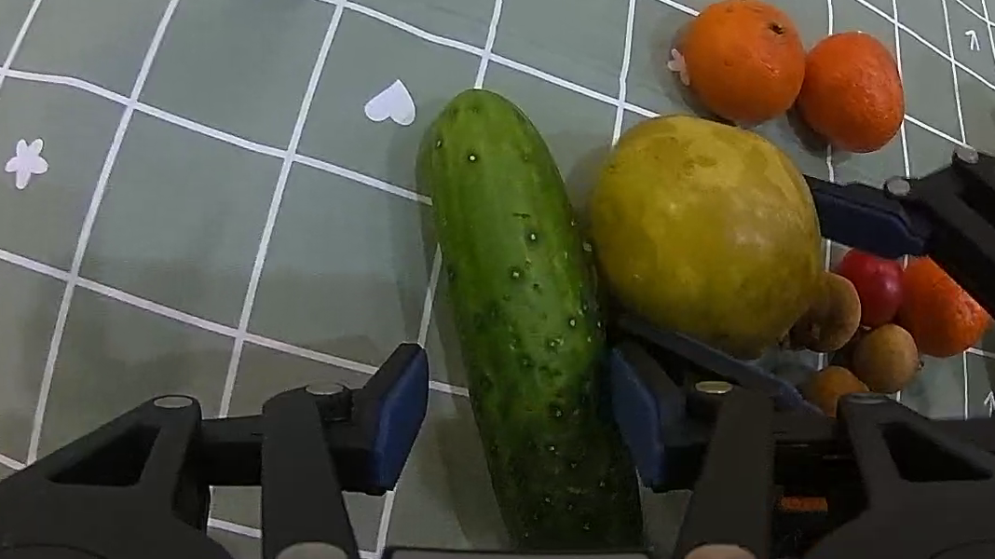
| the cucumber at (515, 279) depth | 15 cm |
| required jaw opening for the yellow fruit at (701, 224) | 6 cm |
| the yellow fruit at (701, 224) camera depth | 16 cm |
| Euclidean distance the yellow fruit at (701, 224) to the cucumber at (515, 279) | 5 cm |
